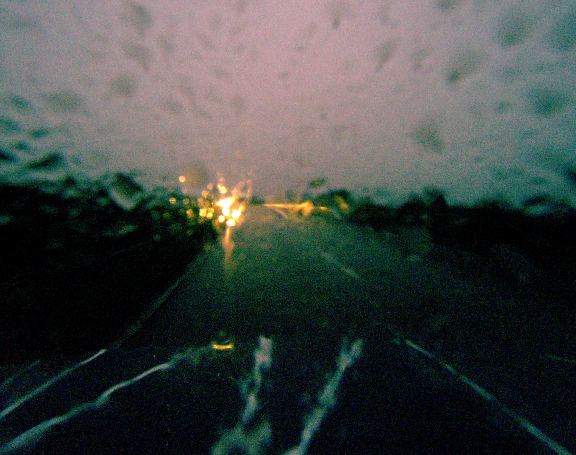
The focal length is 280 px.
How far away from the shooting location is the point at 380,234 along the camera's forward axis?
11.8 metres

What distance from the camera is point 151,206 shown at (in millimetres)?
52895

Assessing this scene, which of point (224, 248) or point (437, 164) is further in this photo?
point (224, 248)

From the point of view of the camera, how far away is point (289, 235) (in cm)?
1169

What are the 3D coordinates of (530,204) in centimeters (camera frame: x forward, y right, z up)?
(8138, 6673, 662)

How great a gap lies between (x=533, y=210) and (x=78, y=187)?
10605 centimetres

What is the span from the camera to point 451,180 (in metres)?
2.50

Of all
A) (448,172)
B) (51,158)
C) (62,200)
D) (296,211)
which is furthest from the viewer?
(62,200)

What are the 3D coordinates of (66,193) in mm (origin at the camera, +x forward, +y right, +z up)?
(36919, -31814, 4734)

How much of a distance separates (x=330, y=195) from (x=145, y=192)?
44.7 metres

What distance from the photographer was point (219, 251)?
8.99 m

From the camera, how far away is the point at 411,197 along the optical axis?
77632mm

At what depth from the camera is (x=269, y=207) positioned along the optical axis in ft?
158

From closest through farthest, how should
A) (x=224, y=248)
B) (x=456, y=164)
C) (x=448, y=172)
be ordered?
(x=456, y=164)
(x=448, y=172)
(x=224, y=248)

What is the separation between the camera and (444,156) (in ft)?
8.19

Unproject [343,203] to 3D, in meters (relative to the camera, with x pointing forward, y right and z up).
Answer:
(65.85, 12.89, 5.75)

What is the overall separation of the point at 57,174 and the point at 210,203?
30187mm

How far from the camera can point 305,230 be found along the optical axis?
45.4 feet

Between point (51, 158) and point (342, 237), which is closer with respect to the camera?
point (342, 237)

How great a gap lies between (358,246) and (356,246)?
0.38 ft

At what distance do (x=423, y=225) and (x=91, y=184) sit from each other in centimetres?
5567

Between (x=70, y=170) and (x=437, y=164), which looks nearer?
(x=437, y=164)

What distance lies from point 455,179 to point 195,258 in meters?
7.31
